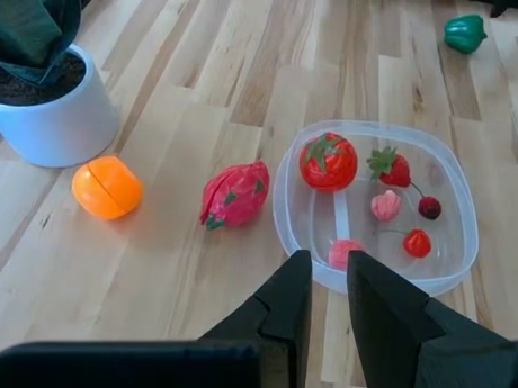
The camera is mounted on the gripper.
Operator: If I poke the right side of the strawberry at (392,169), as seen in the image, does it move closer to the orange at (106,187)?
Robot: yes
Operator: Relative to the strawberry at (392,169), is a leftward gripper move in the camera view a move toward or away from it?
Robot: away from
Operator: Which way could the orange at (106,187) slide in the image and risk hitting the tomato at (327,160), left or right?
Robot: right
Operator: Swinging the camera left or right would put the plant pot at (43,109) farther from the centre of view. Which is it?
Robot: right
